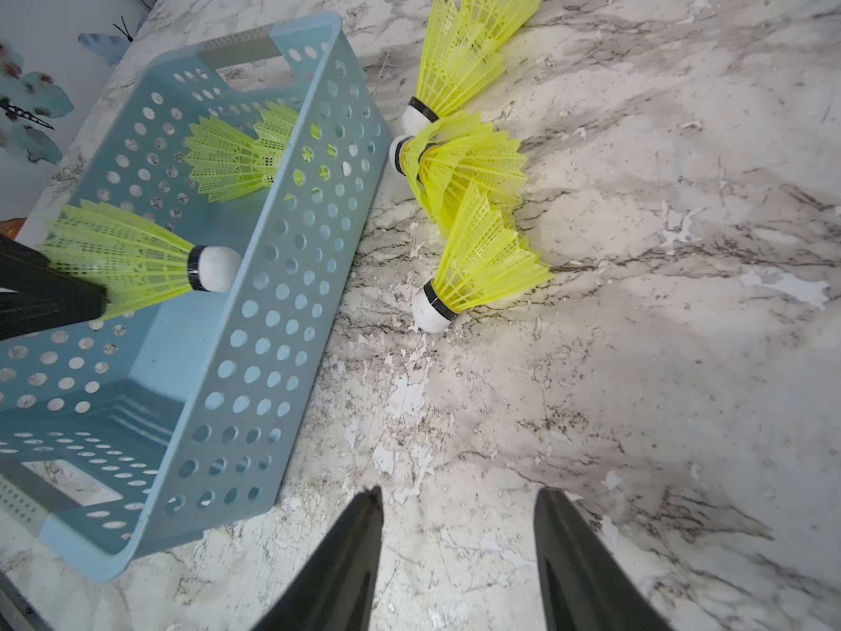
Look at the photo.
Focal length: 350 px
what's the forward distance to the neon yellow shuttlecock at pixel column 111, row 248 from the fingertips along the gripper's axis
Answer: 10.2 cm
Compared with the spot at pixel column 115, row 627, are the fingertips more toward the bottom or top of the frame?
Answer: top
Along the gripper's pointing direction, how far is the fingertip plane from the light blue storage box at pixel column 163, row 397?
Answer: 15.6 cm
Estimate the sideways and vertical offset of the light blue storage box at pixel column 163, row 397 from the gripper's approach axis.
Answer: 22.5 cm left and 9.1 cm down
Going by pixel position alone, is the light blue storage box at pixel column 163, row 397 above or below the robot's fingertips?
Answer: above
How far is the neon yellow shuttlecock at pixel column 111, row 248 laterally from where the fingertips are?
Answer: 16.5 cm left
